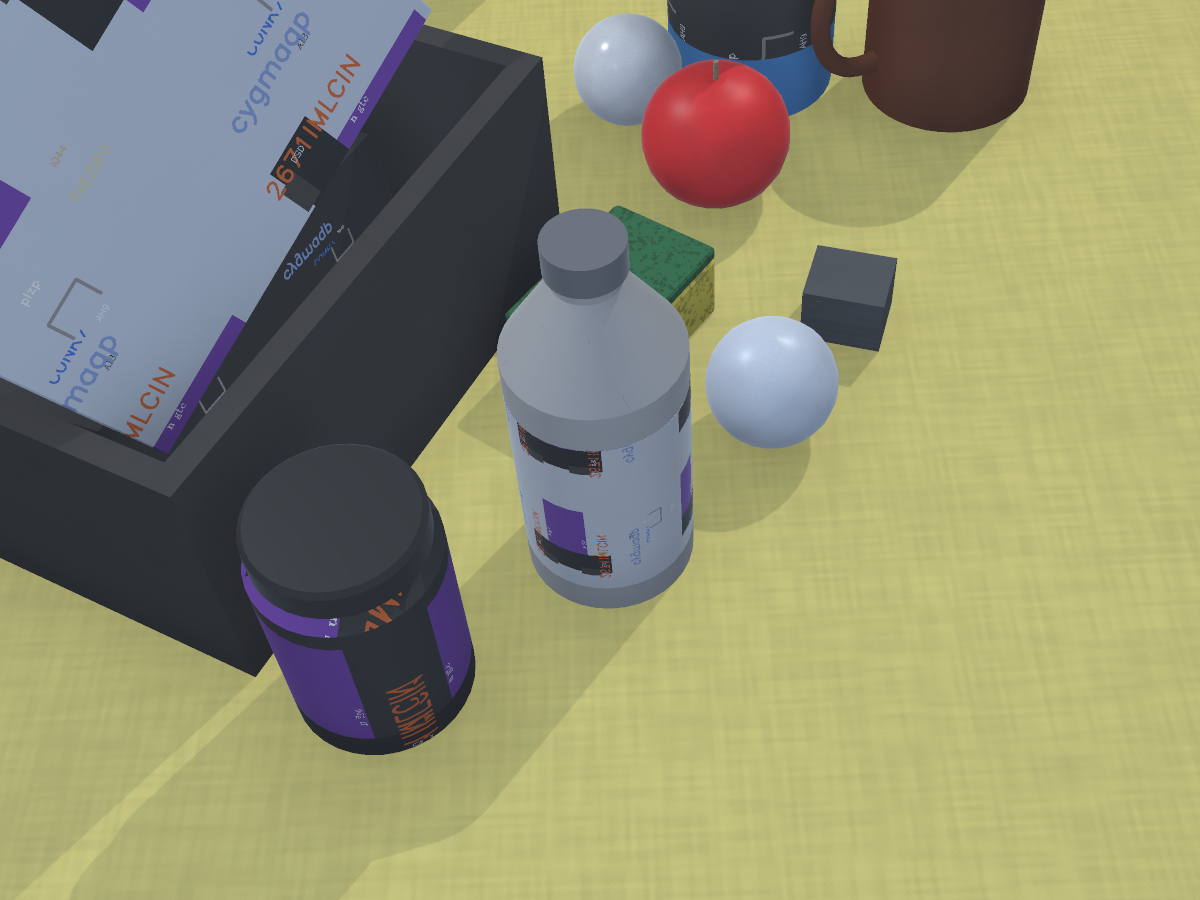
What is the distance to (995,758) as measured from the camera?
55.7cm

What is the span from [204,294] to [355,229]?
0.159m

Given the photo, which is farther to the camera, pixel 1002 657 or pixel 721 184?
pixel 721 184

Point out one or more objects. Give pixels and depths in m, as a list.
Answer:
- bottle (599, 418): 0.515 m
- ball (772, 382): 0.613 m

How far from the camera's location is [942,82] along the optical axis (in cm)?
75.4

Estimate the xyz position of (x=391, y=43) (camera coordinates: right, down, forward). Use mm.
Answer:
(-77, -150, 552)

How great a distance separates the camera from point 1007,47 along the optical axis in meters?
0.742

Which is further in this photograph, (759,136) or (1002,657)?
(759,136)

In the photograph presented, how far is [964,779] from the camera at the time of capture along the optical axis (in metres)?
0.552

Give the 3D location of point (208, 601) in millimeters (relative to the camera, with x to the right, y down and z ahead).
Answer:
(-146, 57, 560)

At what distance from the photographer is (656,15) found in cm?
85.6

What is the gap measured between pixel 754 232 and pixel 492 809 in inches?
12.78

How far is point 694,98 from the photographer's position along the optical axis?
705 millimetres

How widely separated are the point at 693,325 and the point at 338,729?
255 mm

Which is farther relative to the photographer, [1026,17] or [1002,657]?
[1026,17]

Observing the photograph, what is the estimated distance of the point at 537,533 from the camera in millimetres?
590

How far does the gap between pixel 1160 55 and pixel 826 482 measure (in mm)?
347

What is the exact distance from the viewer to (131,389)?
1.741ft
